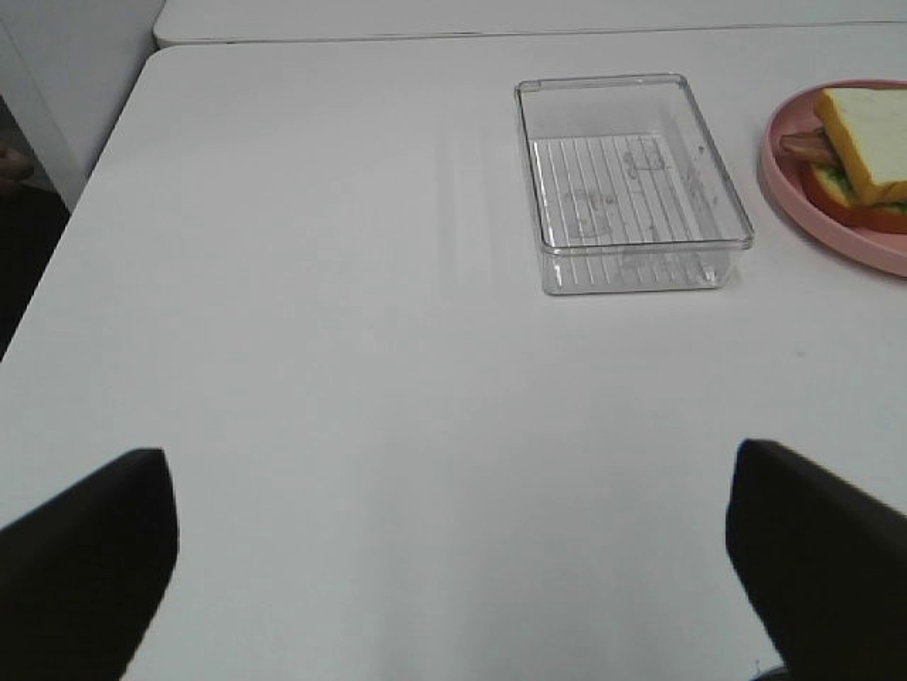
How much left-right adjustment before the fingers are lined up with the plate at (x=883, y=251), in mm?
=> right by 285 millimetres
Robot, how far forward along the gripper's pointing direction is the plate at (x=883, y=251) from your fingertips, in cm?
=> 33.5 centimetres
